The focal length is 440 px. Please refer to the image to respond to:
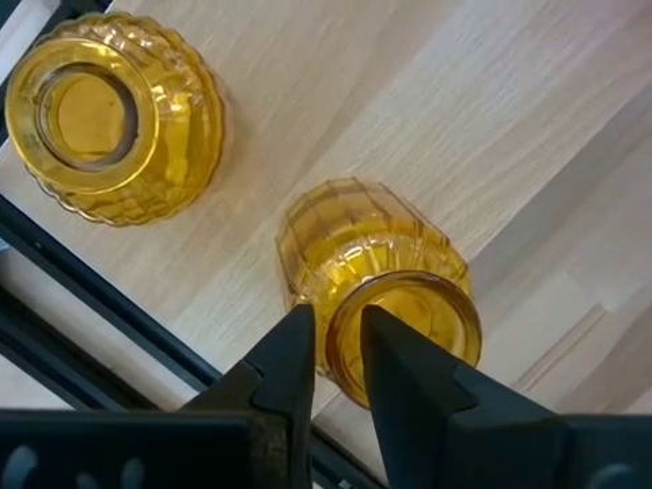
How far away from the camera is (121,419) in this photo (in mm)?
34

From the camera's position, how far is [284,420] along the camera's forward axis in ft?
0.18

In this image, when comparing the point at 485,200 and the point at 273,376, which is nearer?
the point at 273,376

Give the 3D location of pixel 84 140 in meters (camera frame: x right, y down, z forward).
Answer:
(-0.060, -0.026, 0.106)

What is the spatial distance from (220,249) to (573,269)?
8.12 inches

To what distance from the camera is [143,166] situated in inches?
4.41

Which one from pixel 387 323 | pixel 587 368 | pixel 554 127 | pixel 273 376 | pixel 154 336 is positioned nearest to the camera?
pixel 273 376

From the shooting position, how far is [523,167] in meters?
0.21

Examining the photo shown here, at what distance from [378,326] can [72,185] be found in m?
0.08

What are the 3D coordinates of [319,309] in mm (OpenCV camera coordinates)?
(-2, 15, 105)

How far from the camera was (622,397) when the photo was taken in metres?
0.28

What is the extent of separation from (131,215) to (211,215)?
76mm

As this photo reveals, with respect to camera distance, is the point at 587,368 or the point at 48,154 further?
the point at 587,368

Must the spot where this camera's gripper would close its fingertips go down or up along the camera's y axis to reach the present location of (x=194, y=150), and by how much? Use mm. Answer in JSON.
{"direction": "up", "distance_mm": 47}

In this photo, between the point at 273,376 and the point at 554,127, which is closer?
the point at 273,376

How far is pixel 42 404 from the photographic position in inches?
9.94

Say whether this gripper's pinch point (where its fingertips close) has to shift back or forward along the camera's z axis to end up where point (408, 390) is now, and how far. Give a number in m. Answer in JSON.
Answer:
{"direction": "back", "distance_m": 0.037}

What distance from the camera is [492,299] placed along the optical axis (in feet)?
0.88

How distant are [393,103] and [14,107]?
0.483 feet

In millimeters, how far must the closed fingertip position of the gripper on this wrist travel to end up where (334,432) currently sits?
192

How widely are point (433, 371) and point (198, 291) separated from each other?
156 millimetres

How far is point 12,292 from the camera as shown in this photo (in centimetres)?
23.9

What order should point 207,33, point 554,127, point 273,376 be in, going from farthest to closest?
point 554,127 → point 207,33 → point 273,376

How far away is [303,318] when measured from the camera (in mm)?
94

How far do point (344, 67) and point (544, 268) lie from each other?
0.17 meters

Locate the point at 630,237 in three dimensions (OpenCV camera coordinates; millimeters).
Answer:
(179, -4, 266)

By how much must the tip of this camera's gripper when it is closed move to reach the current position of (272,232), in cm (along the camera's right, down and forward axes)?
(-2.9, -2.5, 9.5)
